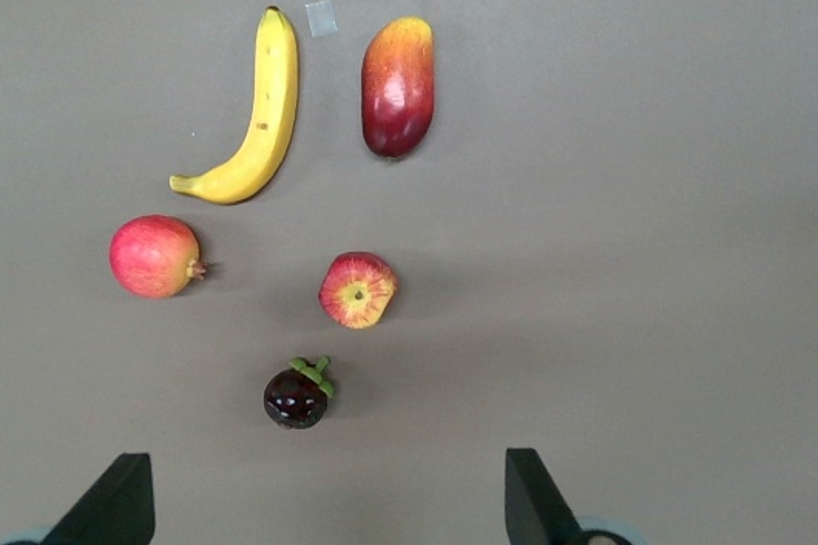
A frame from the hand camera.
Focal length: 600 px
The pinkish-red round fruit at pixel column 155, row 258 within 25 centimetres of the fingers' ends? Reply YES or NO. NO
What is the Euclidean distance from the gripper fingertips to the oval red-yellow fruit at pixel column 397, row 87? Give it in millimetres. My estimate: 386 millimetres.
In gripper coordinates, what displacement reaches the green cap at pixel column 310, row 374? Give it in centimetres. The hand-frame displacement from the fingertips to the green cap at pixel column 310, row 374 is 4.7 centimetres left, 10.2 centimetres down and 39.7 centimetres forward.
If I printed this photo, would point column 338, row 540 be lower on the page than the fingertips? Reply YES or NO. YES.
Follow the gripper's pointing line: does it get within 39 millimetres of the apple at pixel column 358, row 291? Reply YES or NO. YES
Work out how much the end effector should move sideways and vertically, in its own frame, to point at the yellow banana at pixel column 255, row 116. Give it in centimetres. It's 9.3 centimetres left and 13.8 centimetres up in the gripper's frame.
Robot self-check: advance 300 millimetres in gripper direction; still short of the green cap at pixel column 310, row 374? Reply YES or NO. YES
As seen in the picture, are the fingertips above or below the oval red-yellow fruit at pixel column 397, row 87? The fingertips appear below the oval red-yellow fruit at pixel column 397, row 87 in the picture.
